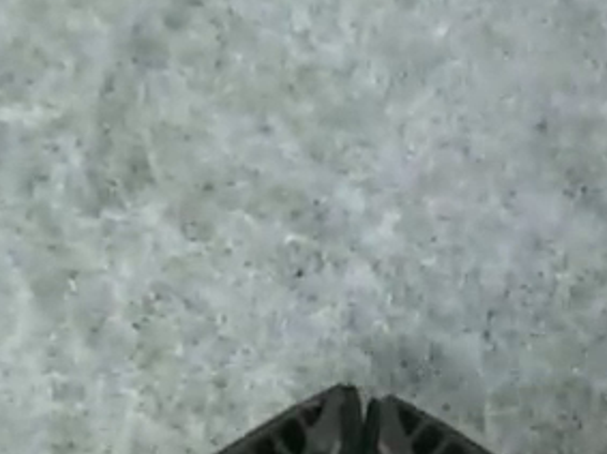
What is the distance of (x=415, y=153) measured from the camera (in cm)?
15.4

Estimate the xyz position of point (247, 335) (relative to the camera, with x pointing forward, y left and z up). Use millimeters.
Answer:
(147, 8, -16)

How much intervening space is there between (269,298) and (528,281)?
0.041m

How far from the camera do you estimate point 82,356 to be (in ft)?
0.471

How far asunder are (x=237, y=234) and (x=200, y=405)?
2.6cm

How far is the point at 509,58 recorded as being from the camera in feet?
0.522

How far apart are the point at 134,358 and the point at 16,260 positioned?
0.072ft

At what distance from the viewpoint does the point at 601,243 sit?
0.507ft

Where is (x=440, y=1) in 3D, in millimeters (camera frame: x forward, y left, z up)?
(160, -23, 37)

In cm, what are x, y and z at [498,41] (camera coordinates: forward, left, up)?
(15.9, -3.2, 3.1)

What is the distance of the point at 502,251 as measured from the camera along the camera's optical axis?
0.502 ft

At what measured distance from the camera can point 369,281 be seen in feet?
0.492

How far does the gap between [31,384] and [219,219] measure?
0.117 ft

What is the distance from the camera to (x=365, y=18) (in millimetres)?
158

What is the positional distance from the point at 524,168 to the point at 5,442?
3.48 inches

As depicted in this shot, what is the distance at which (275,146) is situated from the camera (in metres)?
0.153

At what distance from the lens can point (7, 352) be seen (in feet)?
0.470
